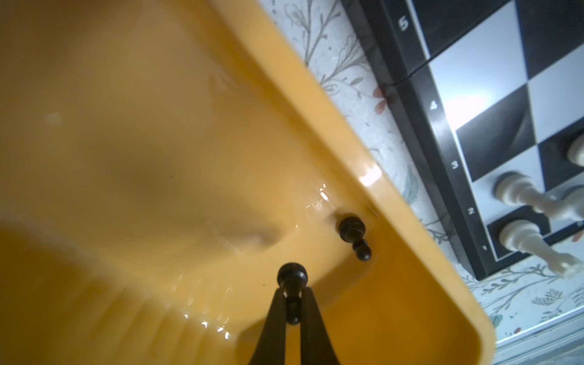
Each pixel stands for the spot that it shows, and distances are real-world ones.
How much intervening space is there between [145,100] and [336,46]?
0.09 metres

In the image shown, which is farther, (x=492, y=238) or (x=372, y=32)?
(x=492, y=238)

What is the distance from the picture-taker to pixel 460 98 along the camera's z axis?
0.09m

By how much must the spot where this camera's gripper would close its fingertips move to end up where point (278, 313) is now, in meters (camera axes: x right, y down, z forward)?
(-0.004, -0.005, -0.018)

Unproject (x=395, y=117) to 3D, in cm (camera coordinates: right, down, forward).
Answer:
(5.2, -3.1, 10.3)

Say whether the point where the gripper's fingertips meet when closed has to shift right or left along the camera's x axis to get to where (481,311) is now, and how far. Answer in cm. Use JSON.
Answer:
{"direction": "right", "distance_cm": 6.2}

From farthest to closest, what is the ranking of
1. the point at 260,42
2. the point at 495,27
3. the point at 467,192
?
the point at 467,192, the point at 495,27, the point at 260,42

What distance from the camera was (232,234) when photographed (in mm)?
122

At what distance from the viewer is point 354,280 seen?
0.14 meters

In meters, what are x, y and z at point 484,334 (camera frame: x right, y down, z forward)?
(0.067, 0.049, 0.071)

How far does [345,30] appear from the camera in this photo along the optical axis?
0.290 ft

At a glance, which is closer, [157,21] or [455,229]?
[157,21]

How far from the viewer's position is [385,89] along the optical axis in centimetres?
9.5

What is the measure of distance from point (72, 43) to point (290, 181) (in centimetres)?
10.4

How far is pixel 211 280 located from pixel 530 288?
256 millimetres

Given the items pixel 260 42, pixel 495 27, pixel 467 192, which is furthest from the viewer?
pixel 467 192

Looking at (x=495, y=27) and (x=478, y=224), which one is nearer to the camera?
(x=495, y=27)

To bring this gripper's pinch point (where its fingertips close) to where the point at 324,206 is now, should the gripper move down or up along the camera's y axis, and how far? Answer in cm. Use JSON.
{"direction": "up", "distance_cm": 3.8}

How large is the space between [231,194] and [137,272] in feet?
0.27

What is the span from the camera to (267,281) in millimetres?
140

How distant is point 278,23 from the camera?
8.6 centimetres

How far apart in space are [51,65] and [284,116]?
3.79 inches

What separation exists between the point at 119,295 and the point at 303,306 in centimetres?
12.1

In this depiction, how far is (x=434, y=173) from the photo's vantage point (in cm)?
10.3

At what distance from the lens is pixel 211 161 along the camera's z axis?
0.10 metres

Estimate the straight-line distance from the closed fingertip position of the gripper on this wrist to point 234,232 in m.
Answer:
0.05

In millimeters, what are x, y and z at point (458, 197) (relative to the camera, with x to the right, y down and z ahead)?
(88, 7, 108)
